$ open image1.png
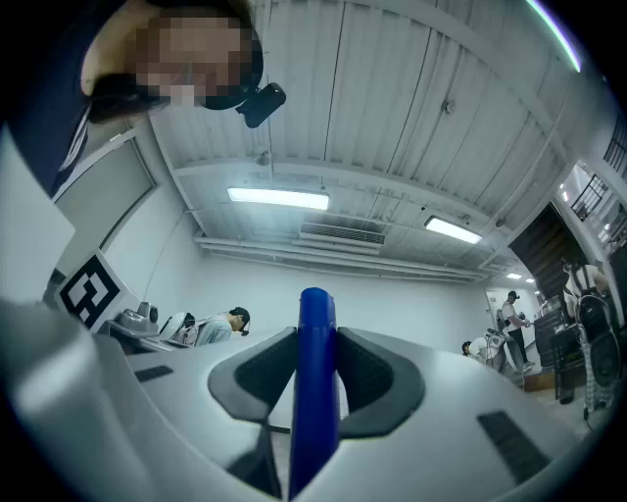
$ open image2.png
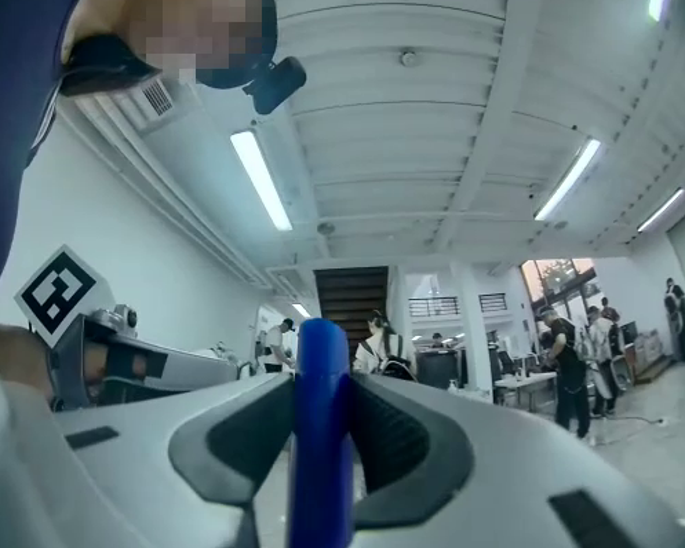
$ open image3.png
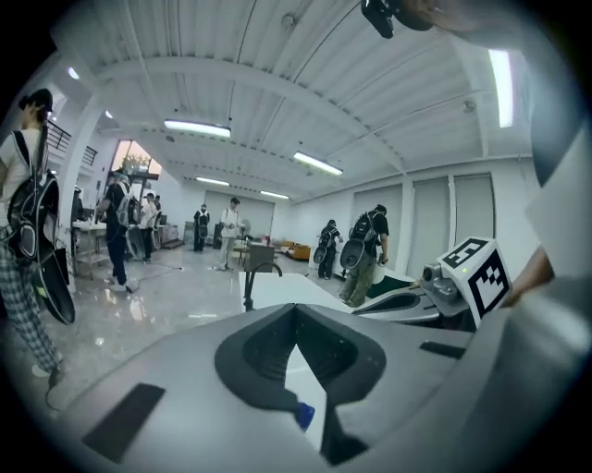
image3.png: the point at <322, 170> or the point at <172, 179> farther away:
point at <172, 179>
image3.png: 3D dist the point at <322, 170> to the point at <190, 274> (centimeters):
419
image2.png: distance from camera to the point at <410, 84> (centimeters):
122
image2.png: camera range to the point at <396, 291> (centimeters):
352
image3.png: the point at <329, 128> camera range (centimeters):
210
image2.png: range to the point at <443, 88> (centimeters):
123
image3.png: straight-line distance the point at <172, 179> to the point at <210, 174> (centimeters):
204
